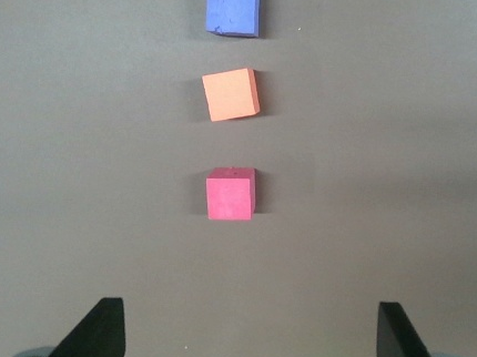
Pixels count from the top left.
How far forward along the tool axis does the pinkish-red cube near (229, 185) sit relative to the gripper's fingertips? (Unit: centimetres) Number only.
41.9
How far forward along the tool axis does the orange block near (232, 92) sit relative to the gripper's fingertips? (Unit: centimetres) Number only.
39.6
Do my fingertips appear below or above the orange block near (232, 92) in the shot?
below
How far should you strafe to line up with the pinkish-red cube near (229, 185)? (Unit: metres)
left 0.057
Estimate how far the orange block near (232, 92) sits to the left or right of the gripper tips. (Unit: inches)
left 1.9
